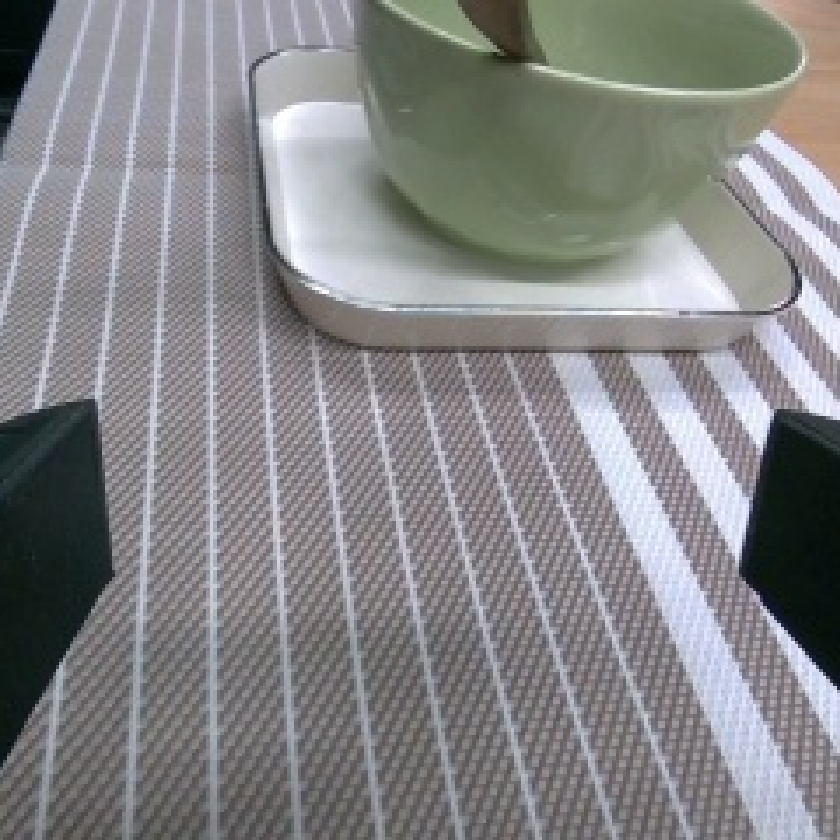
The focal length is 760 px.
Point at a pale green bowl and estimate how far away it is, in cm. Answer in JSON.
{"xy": [544, 159], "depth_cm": 17.8}
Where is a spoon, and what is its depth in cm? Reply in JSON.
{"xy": [519, 50], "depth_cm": 15.7}
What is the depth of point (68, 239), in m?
0.210
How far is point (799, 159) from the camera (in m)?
0.311
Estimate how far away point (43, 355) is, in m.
0.179
